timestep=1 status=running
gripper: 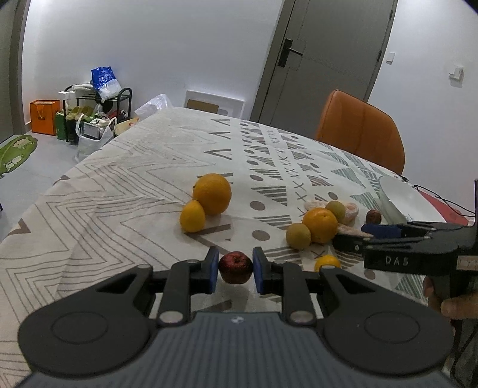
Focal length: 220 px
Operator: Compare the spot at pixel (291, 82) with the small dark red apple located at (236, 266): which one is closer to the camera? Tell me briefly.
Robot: Should be the small dark red apple located at (236, 266).
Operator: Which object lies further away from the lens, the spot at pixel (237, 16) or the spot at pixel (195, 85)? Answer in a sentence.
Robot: The spot at pixel (195, 85) is the farther one.
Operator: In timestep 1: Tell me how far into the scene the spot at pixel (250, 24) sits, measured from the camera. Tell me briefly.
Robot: Looks like 1.24m.
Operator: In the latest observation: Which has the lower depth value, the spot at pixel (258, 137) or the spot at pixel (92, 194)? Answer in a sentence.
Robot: It looks like the spot at pixel (92, 194) is nearer.
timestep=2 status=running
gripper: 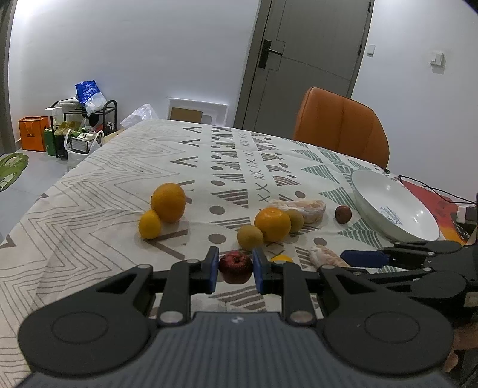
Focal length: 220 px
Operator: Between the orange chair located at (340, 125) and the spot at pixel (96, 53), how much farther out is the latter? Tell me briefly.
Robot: 0.47m, approximately.
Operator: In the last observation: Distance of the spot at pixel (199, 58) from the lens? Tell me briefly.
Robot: 1.39m, roughly.
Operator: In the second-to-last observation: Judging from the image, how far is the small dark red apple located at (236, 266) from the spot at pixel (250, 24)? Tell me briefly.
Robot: Close to 1.71m.
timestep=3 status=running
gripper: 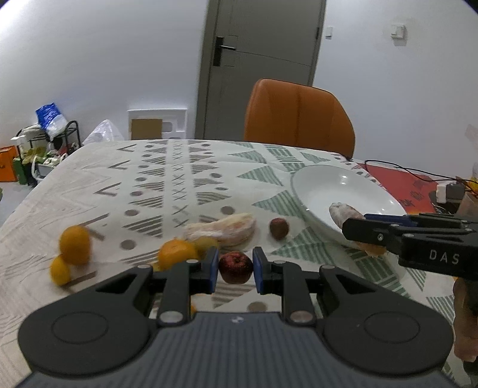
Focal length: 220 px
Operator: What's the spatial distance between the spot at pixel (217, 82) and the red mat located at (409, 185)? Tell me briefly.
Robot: Estimated: 1.43m.
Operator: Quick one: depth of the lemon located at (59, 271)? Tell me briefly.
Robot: Approximately 0.16m.
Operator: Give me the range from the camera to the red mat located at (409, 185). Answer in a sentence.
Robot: It's about 0.50m away.
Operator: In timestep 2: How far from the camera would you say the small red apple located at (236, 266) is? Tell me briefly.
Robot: 0.13m from the camera.
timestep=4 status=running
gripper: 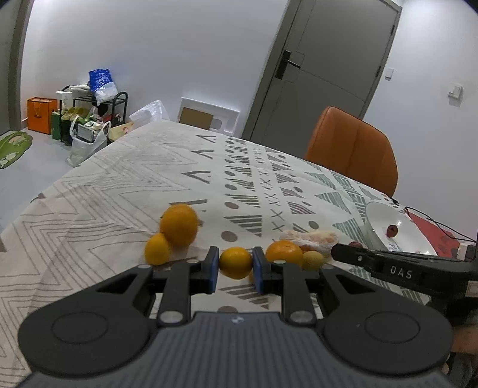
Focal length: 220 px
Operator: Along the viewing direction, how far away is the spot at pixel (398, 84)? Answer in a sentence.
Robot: The spot at pixel (398, 84) sits about 1.11m away.
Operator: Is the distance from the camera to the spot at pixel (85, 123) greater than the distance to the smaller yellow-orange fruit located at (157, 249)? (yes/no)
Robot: yes
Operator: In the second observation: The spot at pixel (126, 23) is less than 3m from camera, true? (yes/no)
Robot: yes
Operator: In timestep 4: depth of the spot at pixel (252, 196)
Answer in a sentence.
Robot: It's about 0.32m away.
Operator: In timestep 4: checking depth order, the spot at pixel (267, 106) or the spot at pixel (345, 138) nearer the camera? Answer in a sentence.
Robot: I'd say the spot at pixel (345, 138).
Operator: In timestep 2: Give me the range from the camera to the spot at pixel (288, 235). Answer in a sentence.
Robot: I'd say 0.25m.
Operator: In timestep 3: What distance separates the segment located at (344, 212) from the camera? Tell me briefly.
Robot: 0.18m or so.
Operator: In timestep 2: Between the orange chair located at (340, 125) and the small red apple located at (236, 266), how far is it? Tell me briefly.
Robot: 0.85m
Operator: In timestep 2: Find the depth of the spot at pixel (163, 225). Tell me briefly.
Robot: Maybe 0.23m.
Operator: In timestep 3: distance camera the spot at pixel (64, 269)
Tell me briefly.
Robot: 0.16m or so.
